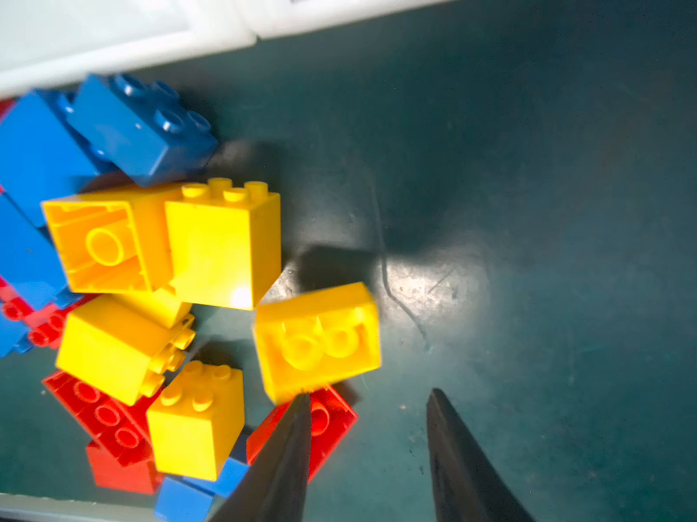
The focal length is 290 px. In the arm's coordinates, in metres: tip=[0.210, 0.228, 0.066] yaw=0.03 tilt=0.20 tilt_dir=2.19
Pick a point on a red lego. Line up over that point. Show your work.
Red lego: at (333, 416)
Where the gripper would land: (366, 352)
Error right in the image ≈ -0.020 m
Error up in the image ≈ -0.055 m
Image right, in the arm's axes = (cos(yaw), sin(yaw)) = (cos(0.03), sin(0.03)) = (1.000, 0.030)
Image up, in the arm's axes = (-sin(yaw), cos(yaw)) = (-0.030, 1.000)
Move = error right · image right + error up · image up = -0.020 · (1.000, 0.030) + (-0.055) · (-0.030, 1.000) = (-0.018, -0.056) m
Goal = tip + move = (0.210, 0.228) + (-0.018, -0.056) = (0.192, 0.172) m
Length of the move = √((-0.018)² + (-0.056)²) = 0.059 m
Already lined up (within 0.02 m)? 0.059 ≥ 0.02, so no
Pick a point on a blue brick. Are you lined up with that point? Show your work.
Blue brick: at (43, 162)
Where the gripper would land: (366, 352)
Error right in the image ≈ -0.121 m
Error up in the image ≈ 0.072 m
Image right, in the arm's axes = (cos(yaw), sin(yaw)) = (cos(0.03), sin(0.03)) = (1.000, 0.030)
Image up, in the arm's axes = (-sin(yaw), cos(yaw)) = (-0.030, 1.000)
Move = error right · image right + error up · image up = -0.121 · (1.000, 0.030) + 0.072 · (-0.030, 1.000) = (-0.123, 0.068) m
Goal = tip + move = (0.210, 0.228) + (-0.123, 0.068) = (0.087, 0.296) m
Length of the move = √((-0.123)² + 0.068²) = 0.141 m
Lined up (within 0.02 m)? 0.141 ≥ 0.02, so no
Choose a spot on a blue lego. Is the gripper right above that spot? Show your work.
Blue lego: at (156, 138)
Where the gripper would land: (366, 352)
Error right in the image ≈ -0.074 m
Error up in the image ≈ 0.079 m
Image right, in the arm's axes = (cos(yaw), sin(yaw)) = (cos(0.03), sin(0.03)) = (1.000, 0.030)
Image up, in the arm's axes = (-sin(yaw), cos(yaw)) = (-0.030, 1.000)
Move = error right · image right + error up · image up = -0.074 · (1.000, 0.030) + 0.079 · (-0.030, 1.000) = (-0.076, 0.077) m
Goal = tip + move = (0.210, 0.228) + (-0.076, 0.077) = (0.134, 0.305) m
Length of the move = √((-0.076)² + 0.077²) = 0.108 m
Lined up (within 0.02 m)? 0.108 ≥ 0.02, so no
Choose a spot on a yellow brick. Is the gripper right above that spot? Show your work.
Yellow brick: at (197, 412)
Where the gripper would land: (366, 352)
Error right in the image ≈ -0.084 m
Error up in the image ≈ -0.040 m
Image right, in the arm's axes = (cos(yaw), sin(yaw)) = (cos(0.03), sin(0.03)) = (1.000, 0.030)
Image up, in the arm's axes = (-sin(yaw), cos(yaw)) = (-0.030, 1.000)
Move = error right · image right + error up · image up = -0.084 · (1.000, 0.030) + (-0.040) · (-0.030, 1.000) = (-0.083, -0.043) m
Goal = tip + move = (0.210, 0.228) + (-0.083, -0.043) = (0.127, 0.185) m
Length of the move = √((-0.083)² + (-0.043)²) = 0.093 m
Lined up (within 0.02 m)? 0.093 ≥ 0.02, so no
